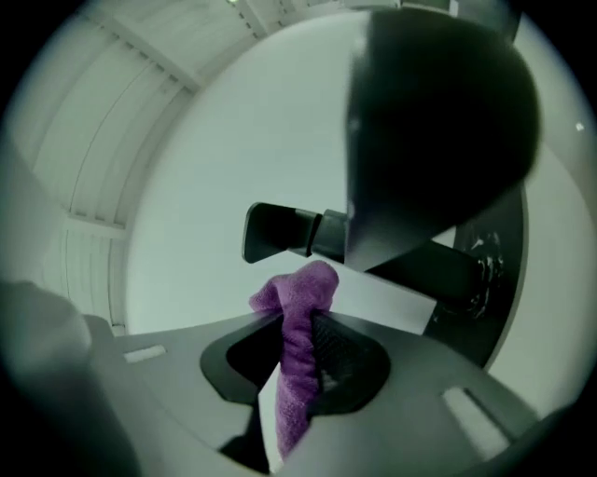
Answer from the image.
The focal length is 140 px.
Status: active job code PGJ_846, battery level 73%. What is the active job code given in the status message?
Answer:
The active job code is PGJ_846.
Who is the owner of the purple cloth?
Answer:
The photo cannot tell me that.
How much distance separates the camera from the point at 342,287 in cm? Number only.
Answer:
16.9
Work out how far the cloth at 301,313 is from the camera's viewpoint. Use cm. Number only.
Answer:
9.6
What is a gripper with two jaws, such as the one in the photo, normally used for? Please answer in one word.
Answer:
Grasping
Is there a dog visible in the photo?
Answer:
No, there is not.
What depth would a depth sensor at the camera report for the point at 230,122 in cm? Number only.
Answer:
31.2
